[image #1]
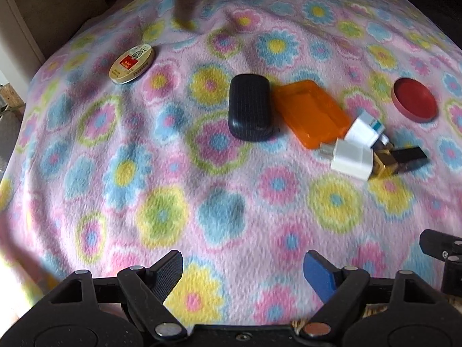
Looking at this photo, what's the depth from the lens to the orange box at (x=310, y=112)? 250 mm
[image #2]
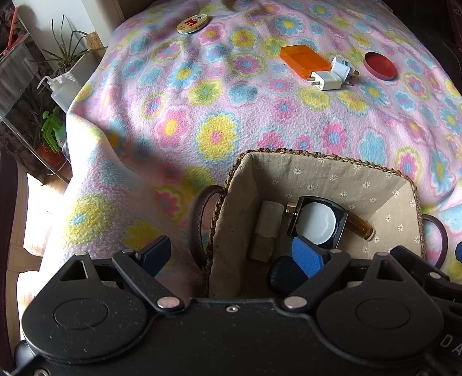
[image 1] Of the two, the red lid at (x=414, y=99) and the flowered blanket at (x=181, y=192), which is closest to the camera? The flowered blanket
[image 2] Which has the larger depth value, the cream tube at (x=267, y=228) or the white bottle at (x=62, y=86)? The white bottle
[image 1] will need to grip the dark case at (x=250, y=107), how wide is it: 46 mm
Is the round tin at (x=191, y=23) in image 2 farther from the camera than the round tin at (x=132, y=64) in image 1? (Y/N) Y
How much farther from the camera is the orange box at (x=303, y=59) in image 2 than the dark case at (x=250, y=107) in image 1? 45 mm
